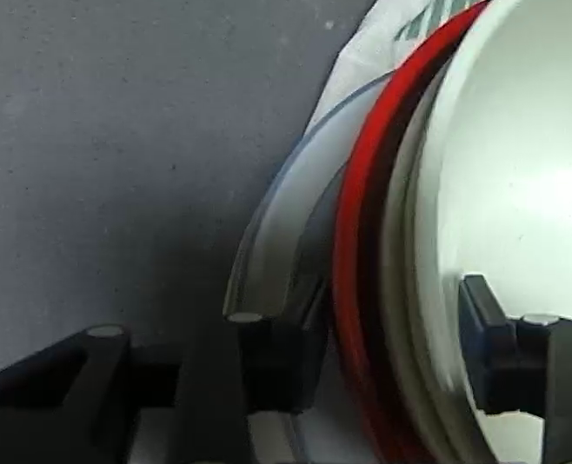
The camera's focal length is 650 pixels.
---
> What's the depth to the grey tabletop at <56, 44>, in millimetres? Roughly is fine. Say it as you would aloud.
Two hundred forty-eight millimetres
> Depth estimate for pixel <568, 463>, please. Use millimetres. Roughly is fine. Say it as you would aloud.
Sixty-three millimetres
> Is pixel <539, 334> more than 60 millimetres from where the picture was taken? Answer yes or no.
Yes
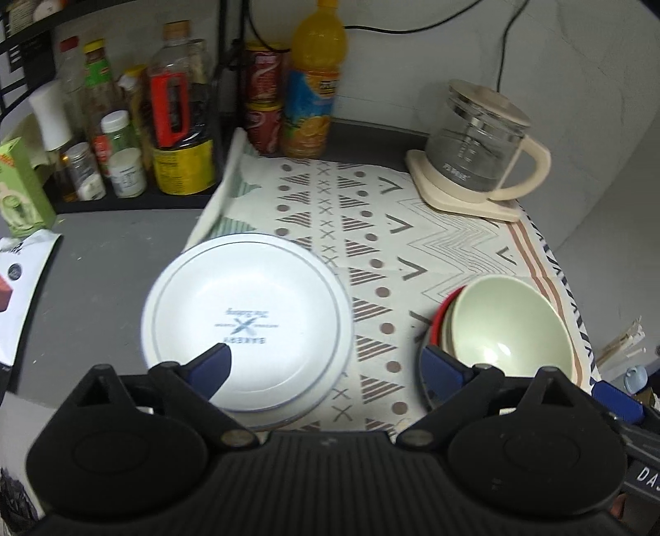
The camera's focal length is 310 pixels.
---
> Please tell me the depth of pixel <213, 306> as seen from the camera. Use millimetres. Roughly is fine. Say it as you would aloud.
Three hundred fourteen millimetres
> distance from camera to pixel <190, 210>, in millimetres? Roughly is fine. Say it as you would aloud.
Four hundred nine millimetres
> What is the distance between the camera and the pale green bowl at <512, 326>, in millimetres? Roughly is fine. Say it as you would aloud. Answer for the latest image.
Two hundred ninety-eight millimetres
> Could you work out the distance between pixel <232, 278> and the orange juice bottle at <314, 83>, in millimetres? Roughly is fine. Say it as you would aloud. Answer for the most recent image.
Three hundred five millimetres
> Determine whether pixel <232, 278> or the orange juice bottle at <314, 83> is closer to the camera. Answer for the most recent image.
Pixel <232, 278>
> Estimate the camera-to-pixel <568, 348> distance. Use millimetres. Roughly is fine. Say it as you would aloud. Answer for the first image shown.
Ninety-one millimetres
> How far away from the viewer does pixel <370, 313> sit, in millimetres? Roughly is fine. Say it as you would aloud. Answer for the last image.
Three hundred fifty-four millimetres
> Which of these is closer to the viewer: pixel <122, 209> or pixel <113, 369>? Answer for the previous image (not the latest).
Pixel <113, 369>
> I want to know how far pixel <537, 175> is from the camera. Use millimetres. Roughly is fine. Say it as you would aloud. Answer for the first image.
One hundred seventy-nine millimetres
